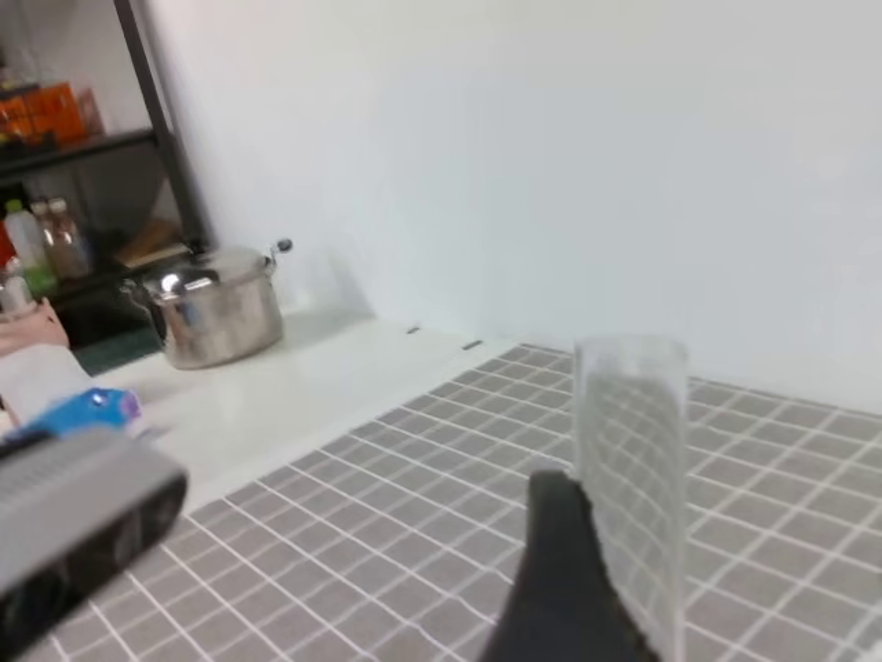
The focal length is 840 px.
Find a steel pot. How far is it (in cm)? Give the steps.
Location: (212, 306)
Edges: (204, 253), (228, 361)
Size in pixels = sqrt((228 - 204)**2 + (361 - 253)**2) = 111 px
Real size ~ 18.4 cm
Depth = focal length * real size / size in pixels = 840 * 18.4 / 111 = 139.2 cm
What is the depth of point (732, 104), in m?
0.749
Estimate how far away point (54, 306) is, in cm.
175.3
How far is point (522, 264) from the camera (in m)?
1.038
